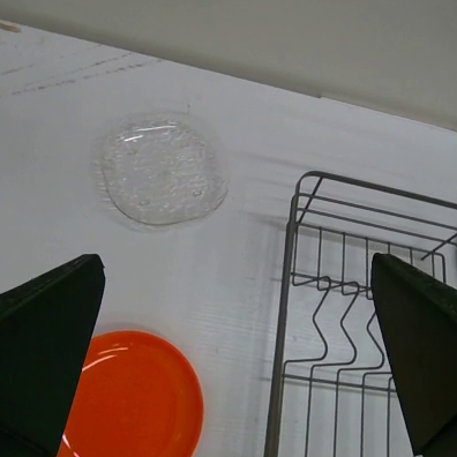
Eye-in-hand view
Relative to the jaws, the side-to-side position of the orange plate at x=134, y=426 is 105 mm to the left.
The fingertips would come level with the orange plate at x=134, y=426 after a forward move of 31 mm.
